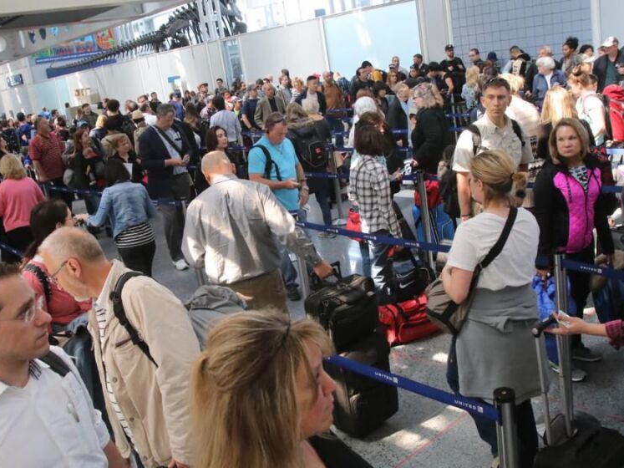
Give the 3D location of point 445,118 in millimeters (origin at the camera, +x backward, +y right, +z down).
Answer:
(-6954, 1383, -1198)

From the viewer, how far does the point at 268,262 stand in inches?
164

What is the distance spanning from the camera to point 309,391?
1.49 m

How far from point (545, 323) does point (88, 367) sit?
2409 mm

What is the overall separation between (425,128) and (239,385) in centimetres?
563

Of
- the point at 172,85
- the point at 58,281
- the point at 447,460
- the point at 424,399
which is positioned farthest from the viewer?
the point at 172,85

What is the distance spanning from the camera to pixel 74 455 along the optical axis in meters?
2.13

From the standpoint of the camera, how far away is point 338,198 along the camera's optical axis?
854 cm

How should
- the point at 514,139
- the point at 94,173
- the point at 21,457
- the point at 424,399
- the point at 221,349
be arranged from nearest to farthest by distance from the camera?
the point at 221,349 < the point at 21,457 < the point at 424,399 < the point at 514,139 < the point at 94,173

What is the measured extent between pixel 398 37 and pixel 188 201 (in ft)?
43.5

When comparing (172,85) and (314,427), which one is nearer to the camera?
(314,427)

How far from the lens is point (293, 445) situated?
1.43 metres

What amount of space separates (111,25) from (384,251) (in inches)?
421

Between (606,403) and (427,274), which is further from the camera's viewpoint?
(427,274)

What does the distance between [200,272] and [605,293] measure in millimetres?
2982

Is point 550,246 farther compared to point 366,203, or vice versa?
point 366,203

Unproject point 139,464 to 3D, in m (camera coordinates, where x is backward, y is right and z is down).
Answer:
(-3.80, -0.98, 1.31)

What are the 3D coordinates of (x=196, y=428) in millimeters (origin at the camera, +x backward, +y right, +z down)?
(-1504, -260, 438)

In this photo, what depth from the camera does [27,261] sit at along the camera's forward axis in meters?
4.00

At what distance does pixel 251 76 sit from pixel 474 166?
22142mm

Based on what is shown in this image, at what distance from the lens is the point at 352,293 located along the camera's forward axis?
155 inches

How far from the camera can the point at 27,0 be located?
984 cm

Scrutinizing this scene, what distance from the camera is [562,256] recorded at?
12.0ft
